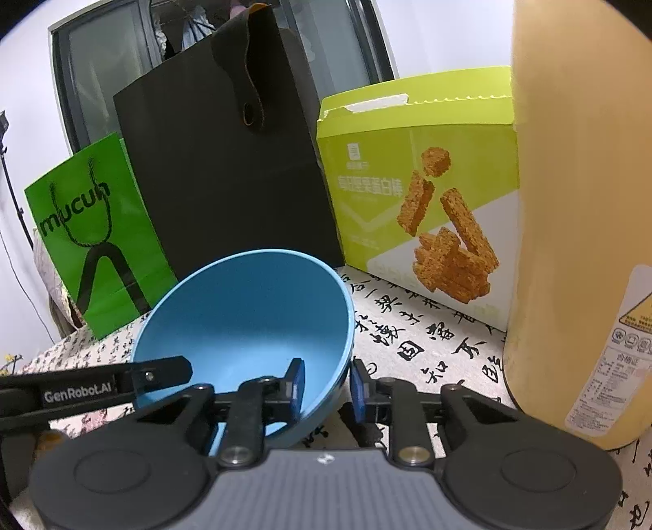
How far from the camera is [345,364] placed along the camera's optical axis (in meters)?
0.13

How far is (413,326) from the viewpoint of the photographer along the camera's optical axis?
0.25 m

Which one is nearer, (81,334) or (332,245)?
(332,245)

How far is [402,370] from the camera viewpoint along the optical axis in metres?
0.22

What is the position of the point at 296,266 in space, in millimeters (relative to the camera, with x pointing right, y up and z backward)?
(-19, 18, -191)

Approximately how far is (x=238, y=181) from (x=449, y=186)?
24.3 cm

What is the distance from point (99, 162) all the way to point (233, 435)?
0.45 m

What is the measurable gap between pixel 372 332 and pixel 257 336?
0.10m

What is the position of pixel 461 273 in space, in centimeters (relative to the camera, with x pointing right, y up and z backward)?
(10.8, 1.7, -22.6)

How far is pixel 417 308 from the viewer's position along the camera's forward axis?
272mm

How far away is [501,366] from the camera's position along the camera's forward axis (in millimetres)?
189

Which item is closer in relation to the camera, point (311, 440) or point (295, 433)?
point (295, 433)

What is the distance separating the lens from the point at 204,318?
0.679ft

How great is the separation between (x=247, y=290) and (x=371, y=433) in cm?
12.9

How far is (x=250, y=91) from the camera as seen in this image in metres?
0.27

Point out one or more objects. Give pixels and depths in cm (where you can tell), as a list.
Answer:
- dark window [102, 94]
- tall tan container [578, 203]: 8.3 cm

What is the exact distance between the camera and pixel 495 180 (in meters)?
0.16

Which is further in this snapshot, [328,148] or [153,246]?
[153,246]
